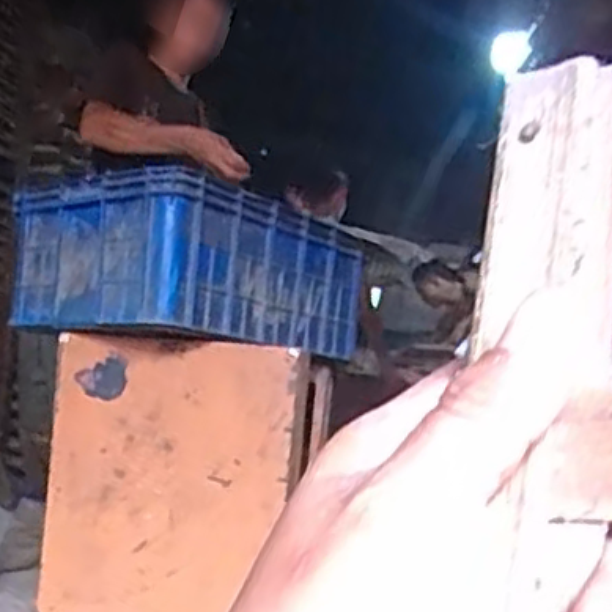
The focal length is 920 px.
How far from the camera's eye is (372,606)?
18.3 cm

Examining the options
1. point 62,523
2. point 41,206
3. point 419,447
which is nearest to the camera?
point 419,447

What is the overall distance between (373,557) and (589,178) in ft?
0.317

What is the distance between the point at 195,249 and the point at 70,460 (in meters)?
0.422

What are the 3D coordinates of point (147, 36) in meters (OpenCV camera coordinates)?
(-0.476, -0.781, 2.793)

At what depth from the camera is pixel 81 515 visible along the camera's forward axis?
149.4 cm

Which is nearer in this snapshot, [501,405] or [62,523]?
[501,405]

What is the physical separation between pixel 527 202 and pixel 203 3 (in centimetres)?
254.8

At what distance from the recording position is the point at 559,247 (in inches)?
8.33

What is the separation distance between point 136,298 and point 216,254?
0.504ft

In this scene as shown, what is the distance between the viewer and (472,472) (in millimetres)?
188

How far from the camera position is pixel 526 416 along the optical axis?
191mm

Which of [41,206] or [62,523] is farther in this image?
[41,206]

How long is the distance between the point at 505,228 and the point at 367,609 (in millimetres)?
91

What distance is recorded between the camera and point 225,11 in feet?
8.545

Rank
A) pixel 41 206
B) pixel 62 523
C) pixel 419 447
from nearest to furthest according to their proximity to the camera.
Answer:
pixel 419 447 → pixel 62 523 → pixel 41 206

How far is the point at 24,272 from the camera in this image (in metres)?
1.659

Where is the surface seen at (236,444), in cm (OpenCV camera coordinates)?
(-11.3, 22.6, 148.2)

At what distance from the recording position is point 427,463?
0.616ft

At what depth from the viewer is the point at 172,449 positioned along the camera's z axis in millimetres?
1506

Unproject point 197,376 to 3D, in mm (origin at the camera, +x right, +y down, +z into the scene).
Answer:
(-182, 119, 1528)
